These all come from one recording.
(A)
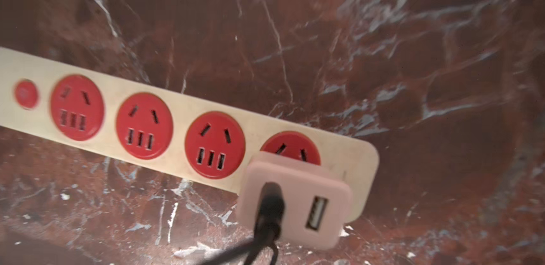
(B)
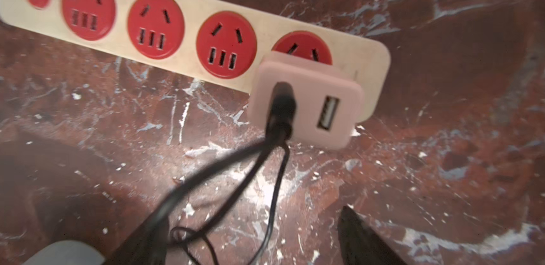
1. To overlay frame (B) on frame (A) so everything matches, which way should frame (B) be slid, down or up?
down
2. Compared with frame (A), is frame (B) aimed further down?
yes
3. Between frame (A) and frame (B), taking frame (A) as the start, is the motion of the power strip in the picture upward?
yes
